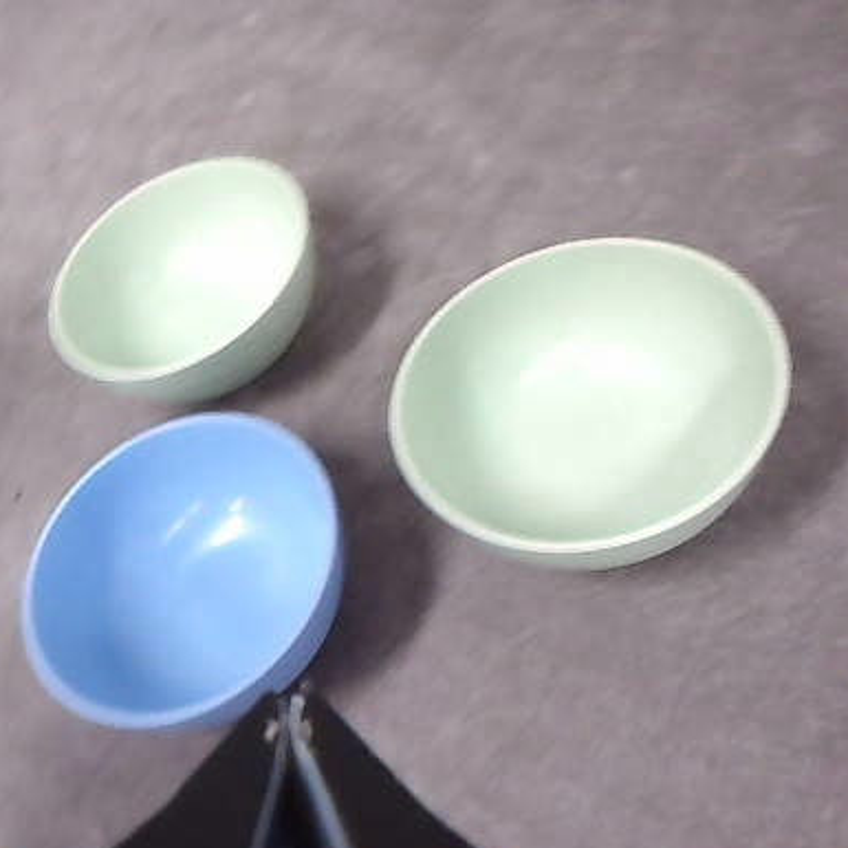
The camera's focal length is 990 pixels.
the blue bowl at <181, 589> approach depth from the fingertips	28.6 cm
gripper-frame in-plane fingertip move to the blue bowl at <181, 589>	Left 4.8 cm; down 11.4 cm
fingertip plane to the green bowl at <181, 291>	42.2 cm
